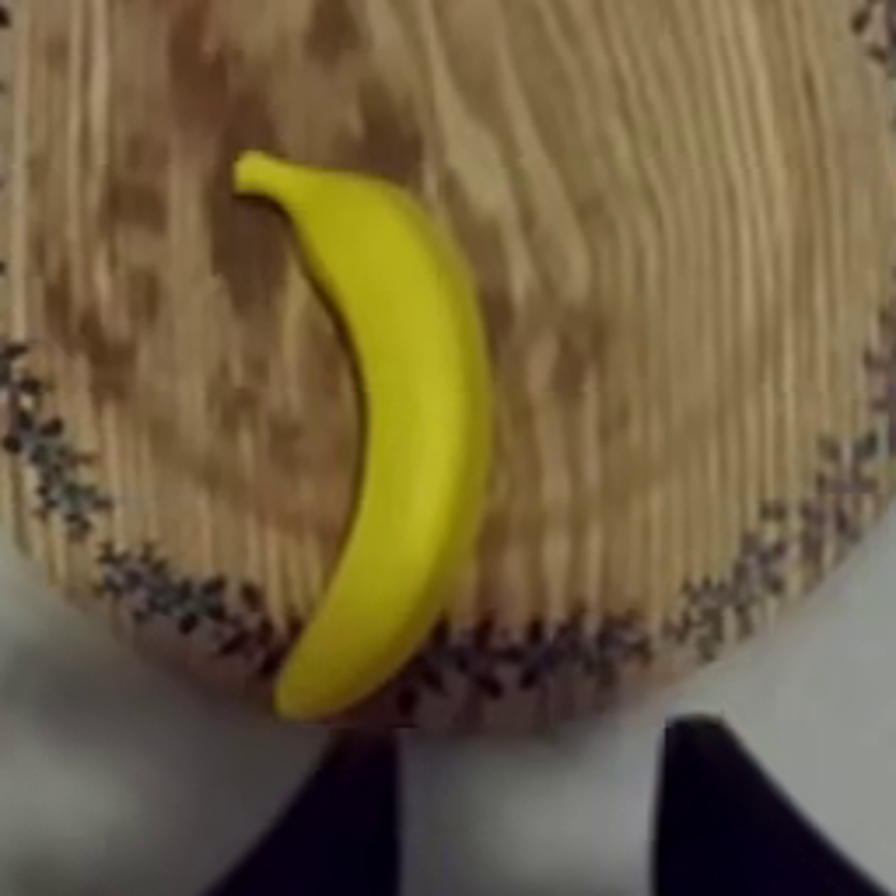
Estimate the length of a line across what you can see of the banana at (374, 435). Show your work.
Real size ≈ 13.8 cm
Endpoints: (355, 175), (393, 674)
Size in the image = √((393 - 355)² + (674 - 175)²) = 500 px
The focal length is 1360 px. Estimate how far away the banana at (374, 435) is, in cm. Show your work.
Depth = focal length × real size / size in the image = 1360 × 13.8 / 500 = 37.5 cm
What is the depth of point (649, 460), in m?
0.38
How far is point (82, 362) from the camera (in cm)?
39.3
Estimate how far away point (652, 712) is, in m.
0.38
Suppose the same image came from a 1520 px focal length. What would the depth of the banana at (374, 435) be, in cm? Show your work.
Depth = focal length × real size / size in the image = 1520 × 13.8 / 500 = 42.0 cm
